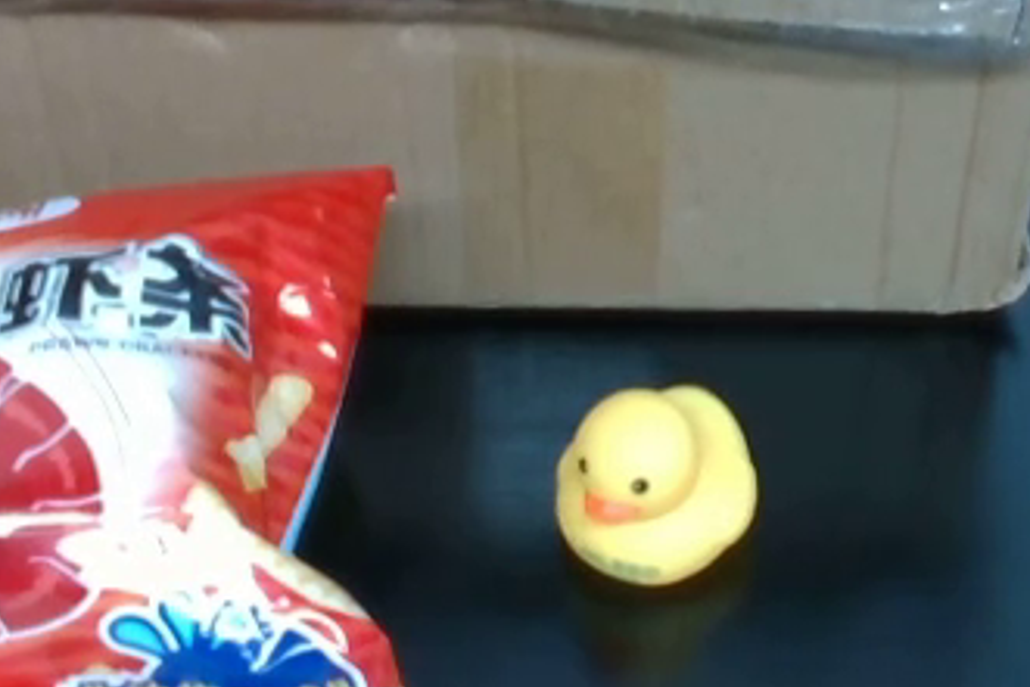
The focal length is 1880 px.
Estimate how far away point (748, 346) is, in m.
0.510
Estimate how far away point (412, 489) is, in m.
0.460
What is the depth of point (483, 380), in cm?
49.3
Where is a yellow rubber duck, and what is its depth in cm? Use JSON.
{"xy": [658, 483], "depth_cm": 42.2}
